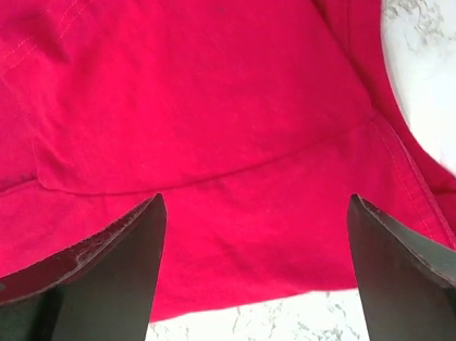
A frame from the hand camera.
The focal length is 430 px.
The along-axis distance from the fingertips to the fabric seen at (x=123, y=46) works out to 5.0 in.
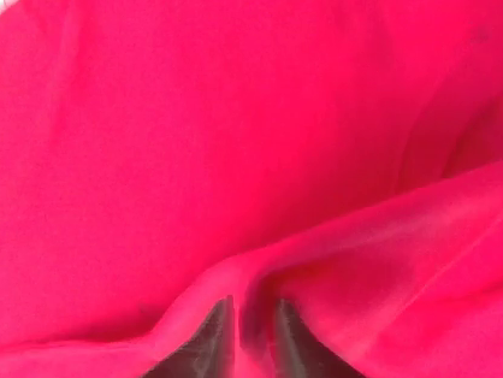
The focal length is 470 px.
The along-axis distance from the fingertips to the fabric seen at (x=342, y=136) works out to 4.2 in.
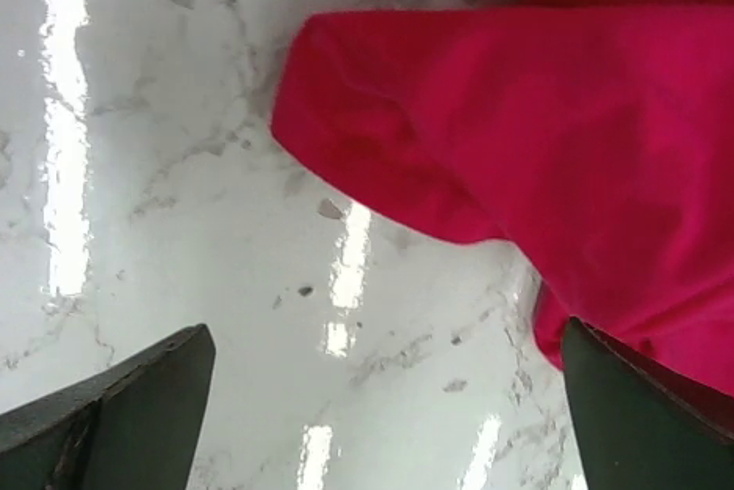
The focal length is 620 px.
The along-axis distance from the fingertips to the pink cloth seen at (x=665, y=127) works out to 2.6 in.
